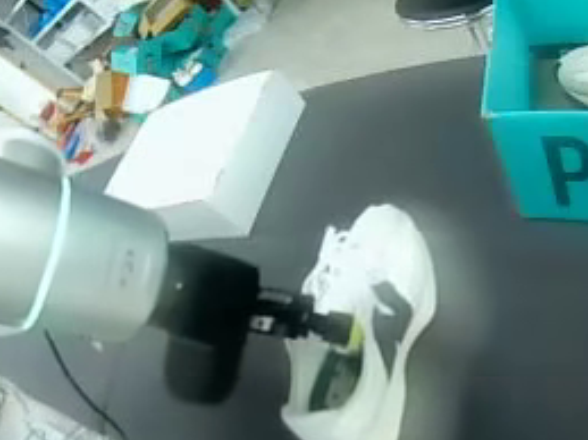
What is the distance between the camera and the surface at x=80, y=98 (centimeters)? ~435.7 cm
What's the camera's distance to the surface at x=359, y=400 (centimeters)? ~41.2 cm
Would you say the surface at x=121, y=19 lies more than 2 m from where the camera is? yes
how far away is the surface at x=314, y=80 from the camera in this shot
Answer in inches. ~95.9 in
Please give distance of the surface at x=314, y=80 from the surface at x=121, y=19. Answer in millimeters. ~2027 mm
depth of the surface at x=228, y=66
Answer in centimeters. ~317.7 cm
